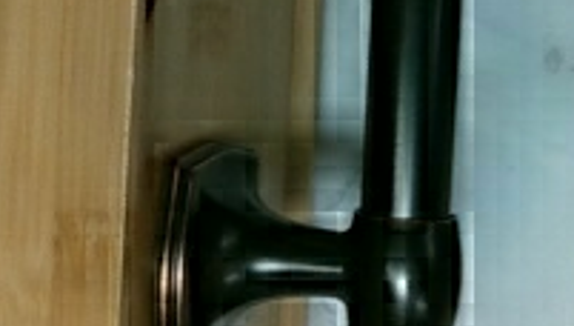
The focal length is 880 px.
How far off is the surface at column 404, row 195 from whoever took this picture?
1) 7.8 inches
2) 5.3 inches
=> 1)
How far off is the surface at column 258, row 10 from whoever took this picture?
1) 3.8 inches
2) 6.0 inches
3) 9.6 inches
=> 3)
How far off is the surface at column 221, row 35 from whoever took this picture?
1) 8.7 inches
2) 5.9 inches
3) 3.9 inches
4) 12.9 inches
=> 1)
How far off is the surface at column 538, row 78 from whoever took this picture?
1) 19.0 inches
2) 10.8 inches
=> 2)
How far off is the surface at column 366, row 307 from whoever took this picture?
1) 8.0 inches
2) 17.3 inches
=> 1)
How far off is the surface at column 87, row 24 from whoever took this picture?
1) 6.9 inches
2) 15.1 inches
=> 1)
